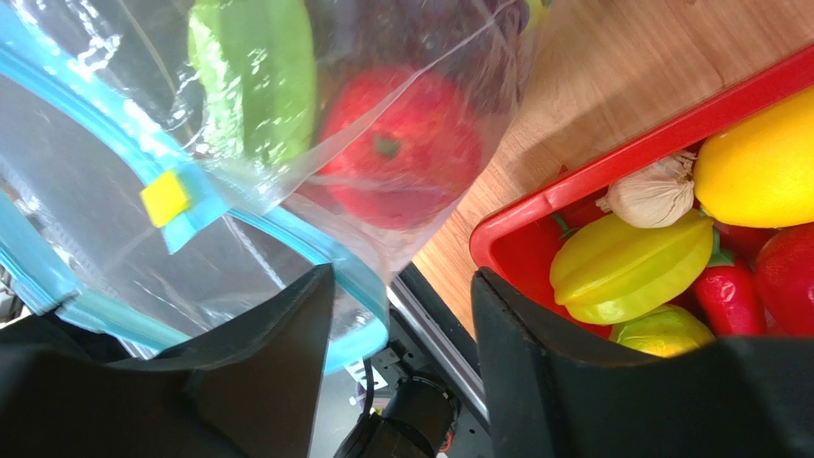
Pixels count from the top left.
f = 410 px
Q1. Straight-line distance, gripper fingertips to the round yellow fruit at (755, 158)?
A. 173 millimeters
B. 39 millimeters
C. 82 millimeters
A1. A. 173 millimeters

